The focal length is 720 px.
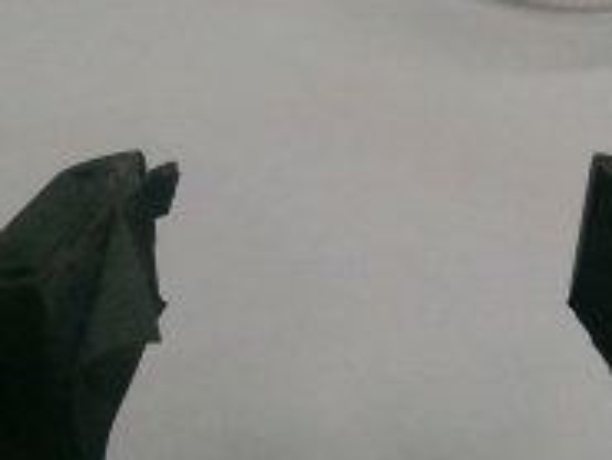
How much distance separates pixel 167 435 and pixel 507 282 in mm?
102

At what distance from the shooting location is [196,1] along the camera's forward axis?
30.5 cm

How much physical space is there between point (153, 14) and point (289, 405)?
189mm

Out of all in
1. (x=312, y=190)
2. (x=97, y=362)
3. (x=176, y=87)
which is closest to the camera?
(x=97, y=362)

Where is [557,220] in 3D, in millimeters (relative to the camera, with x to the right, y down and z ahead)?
(79, -3, 223)

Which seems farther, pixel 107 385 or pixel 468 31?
pixel 468 31

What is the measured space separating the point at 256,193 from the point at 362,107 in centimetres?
6.4

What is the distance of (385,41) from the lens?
29.8 cm

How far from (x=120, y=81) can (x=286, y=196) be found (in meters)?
0.081

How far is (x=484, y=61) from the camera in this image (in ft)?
0.971

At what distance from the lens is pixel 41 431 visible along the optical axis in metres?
0.079

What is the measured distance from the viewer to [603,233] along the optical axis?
99 millimetres

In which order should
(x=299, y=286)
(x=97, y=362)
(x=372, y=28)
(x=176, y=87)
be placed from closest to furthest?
(x=97, y=362) < (x=299, y=286) < (x=176, y=87) < (x=372, y=28)

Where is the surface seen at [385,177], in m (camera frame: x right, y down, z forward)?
(0.025, -0.017, 0.230)

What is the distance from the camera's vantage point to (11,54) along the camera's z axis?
25.8cm

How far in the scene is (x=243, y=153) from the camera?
231 mm

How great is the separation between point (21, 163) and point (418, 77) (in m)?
0.148

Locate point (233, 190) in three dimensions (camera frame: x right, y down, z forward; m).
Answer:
(-0.022, -0.012, 0.216)

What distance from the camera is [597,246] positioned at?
0.101 metres

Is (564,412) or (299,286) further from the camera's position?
(299,286)

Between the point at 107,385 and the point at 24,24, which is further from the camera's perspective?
the point at 24,24

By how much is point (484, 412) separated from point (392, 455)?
0.087 feet

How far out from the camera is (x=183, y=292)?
0.605 feet
